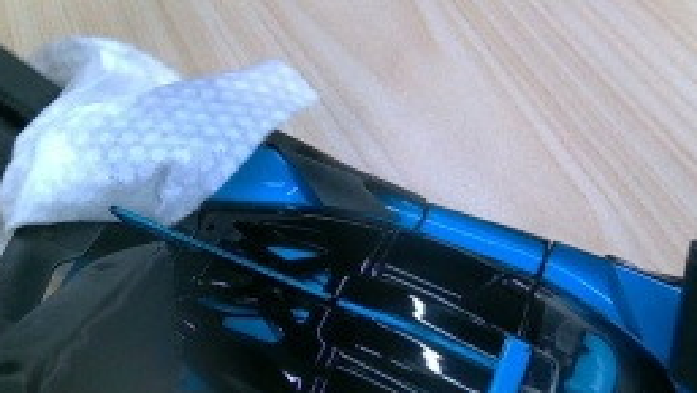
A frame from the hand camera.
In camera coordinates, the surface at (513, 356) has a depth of 8.6 cm.
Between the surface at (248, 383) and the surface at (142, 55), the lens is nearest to the surface at (248, 383).
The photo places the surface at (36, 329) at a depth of 6.1 cm.
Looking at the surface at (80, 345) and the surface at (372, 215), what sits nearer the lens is the surface at (80, 345).
